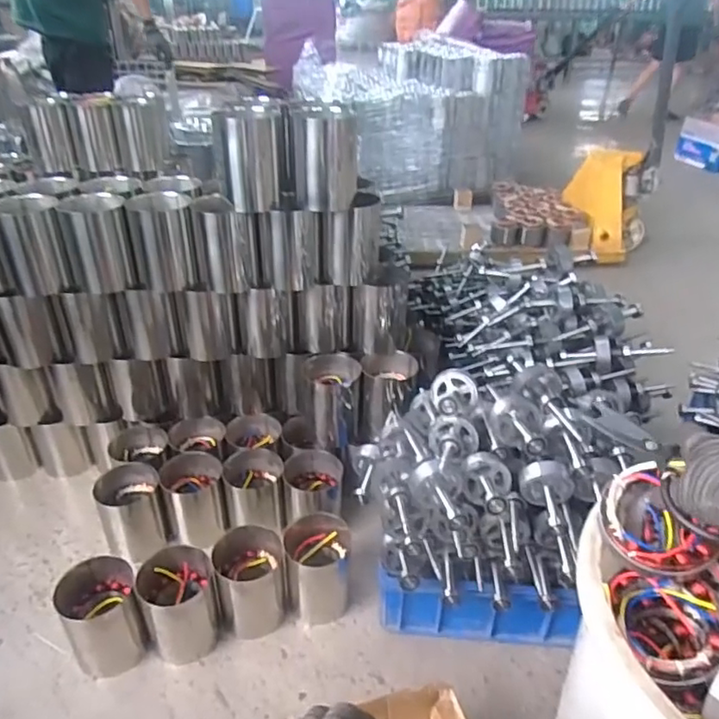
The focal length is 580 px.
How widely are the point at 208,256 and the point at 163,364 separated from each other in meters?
0.279

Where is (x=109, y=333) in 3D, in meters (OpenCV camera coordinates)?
(-0.508, -0.054, 1.177)

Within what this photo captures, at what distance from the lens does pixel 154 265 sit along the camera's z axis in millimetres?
1112

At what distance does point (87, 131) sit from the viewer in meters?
1.199

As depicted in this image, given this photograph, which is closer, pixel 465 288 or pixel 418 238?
pixel 465 288

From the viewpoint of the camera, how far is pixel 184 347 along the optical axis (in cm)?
121.2

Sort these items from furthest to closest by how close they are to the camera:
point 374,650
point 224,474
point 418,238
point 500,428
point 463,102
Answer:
point 463,102 > point 418,238 > point 224,474 > point 374,650 > point 500,428

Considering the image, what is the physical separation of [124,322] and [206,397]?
9.48 inches

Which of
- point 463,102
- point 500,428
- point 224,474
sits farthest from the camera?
point 463,102

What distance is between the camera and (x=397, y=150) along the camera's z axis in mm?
2762

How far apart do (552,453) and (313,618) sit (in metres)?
0.516

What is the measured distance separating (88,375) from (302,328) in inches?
18.27

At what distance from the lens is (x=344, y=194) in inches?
42.36

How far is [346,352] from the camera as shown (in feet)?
4.123

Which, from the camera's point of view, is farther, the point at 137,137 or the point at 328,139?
the point at 137,137

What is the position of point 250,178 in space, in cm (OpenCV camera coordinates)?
(-19.5, -32.5, 103.6)

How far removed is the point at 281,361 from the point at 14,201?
23.15 inches

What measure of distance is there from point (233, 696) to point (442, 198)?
7.941ft

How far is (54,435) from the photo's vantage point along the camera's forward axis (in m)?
1.295

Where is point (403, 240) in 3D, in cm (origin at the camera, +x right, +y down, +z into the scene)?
(17.8, -47.9, 231.7)

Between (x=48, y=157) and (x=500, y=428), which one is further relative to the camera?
(x=48, y=157)

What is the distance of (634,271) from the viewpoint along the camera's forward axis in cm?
232.6

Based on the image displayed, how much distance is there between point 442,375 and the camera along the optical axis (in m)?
0.977
